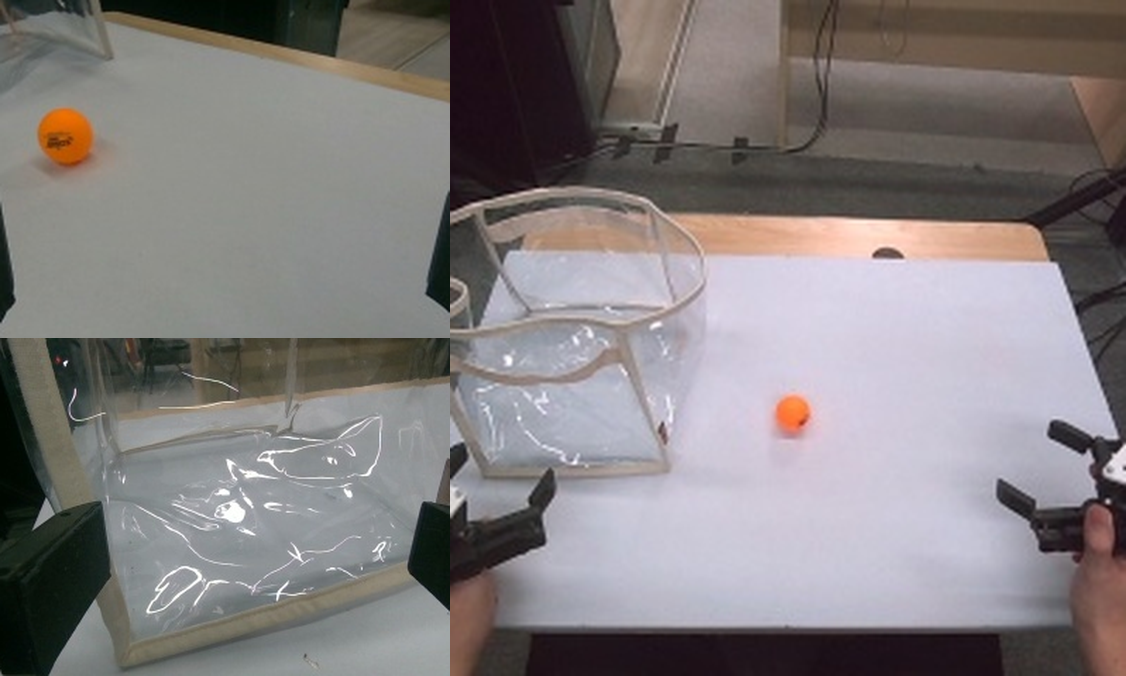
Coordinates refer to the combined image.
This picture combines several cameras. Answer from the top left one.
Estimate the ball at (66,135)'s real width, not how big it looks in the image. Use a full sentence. The ball at (66,135) is approximately 3.9 centimeters in width.
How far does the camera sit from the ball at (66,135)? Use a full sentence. The distance from the camera to the ball at (66,135) is 30.3 centimeters.
